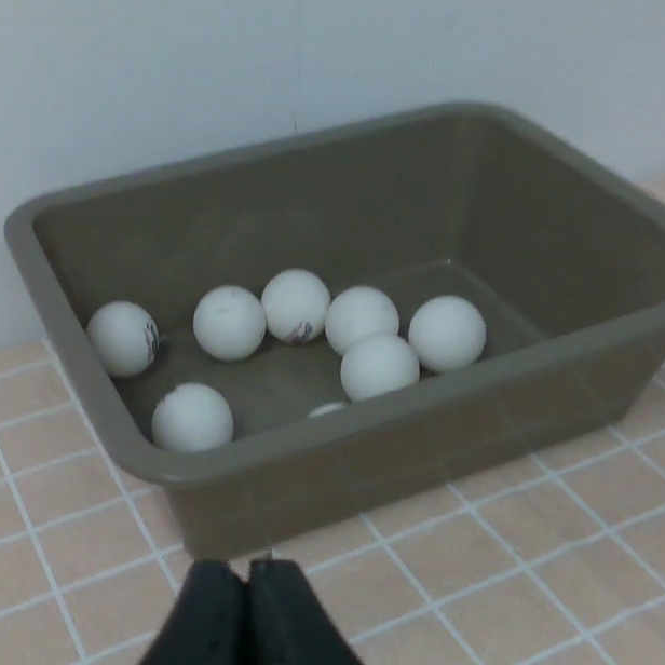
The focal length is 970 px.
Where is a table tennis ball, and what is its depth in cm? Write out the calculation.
Position in the image: (448, 322)
Opposite edges: (415, 349), (481, 316)
Size in the image = sqrt((481 - 415)^2 + (349 - 316)^2) = 74 px
Physical size: about 3.8 cm
Depth = focal length * physical size / size in the image = 970 * 3.8 / 74 = 49.8 cm
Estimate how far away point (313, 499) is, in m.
0.423
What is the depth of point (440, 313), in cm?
51.3
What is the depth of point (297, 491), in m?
0.410
